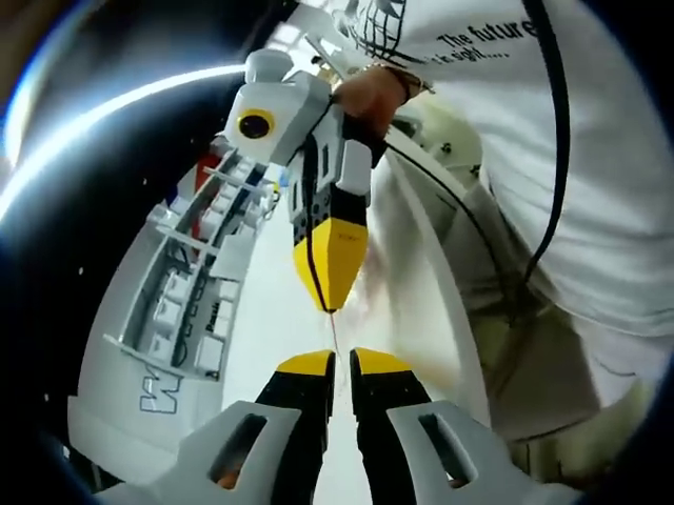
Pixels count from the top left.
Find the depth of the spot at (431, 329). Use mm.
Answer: 110
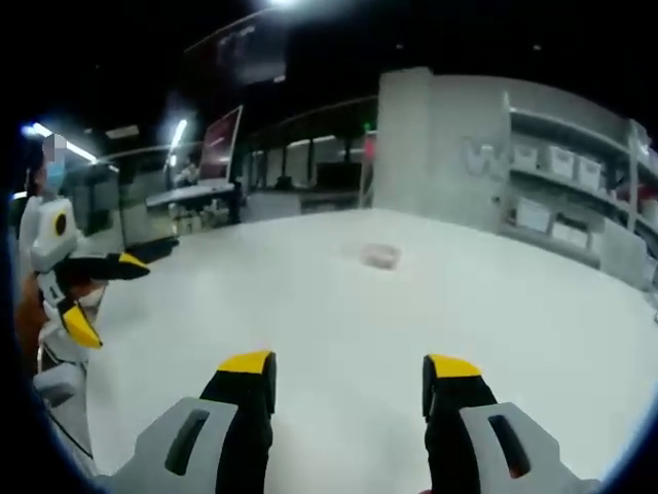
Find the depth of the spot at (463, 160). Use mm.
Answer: 2117
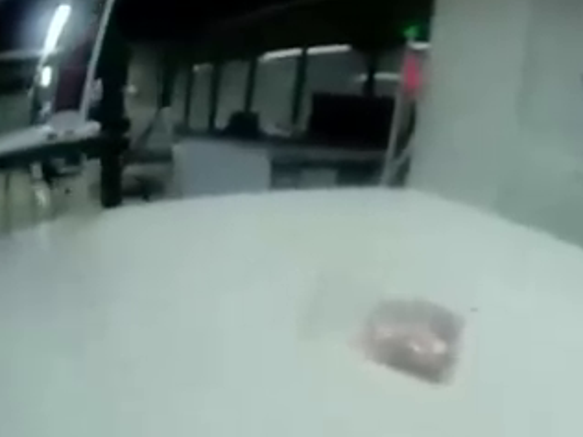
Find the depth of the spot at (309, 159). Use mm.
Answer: 2289
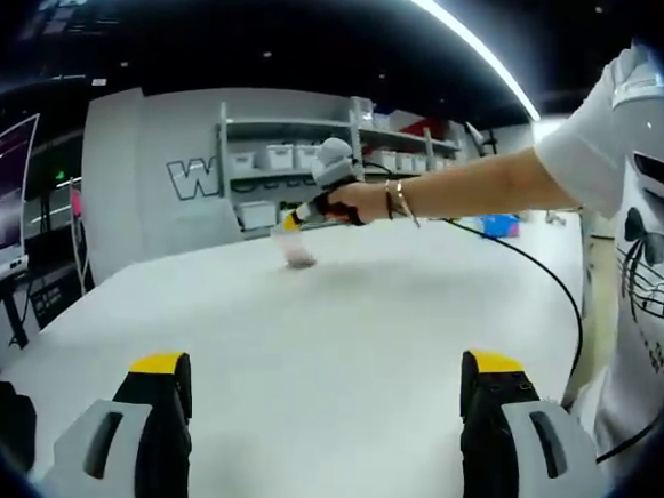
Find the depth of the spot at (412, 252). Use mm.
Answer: 539
